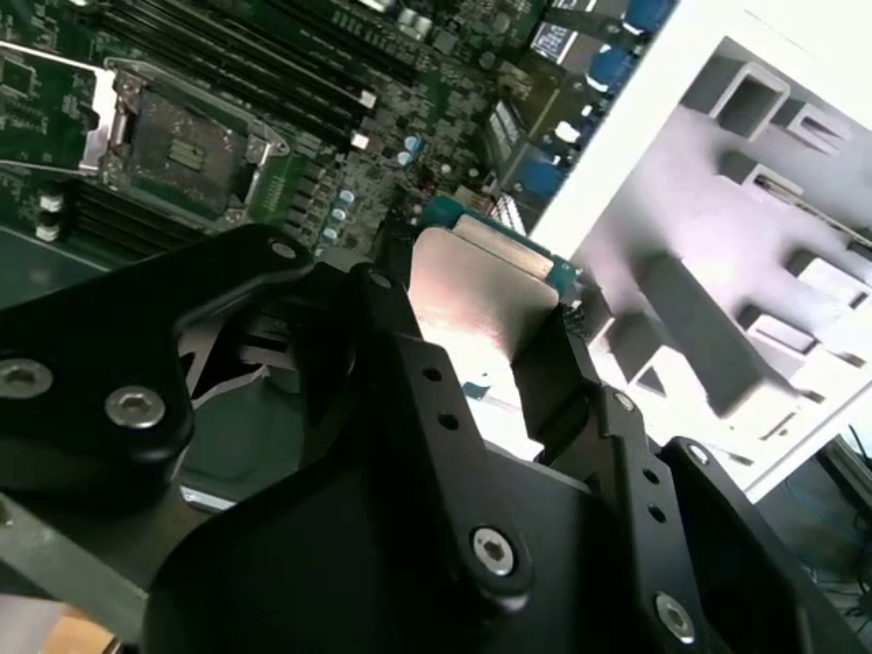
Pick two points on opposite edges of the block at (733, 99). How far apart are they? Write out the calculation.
Actual size ≈ 3.9 cm
Edges: (719, 123), (757, 64)
Apparent size = √((757 − 719)² + (123 − 64)²) = 70 px
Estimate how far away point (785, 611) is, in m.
0.081
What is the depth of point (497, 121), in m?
0.267
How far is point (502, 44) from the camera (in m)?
0.279
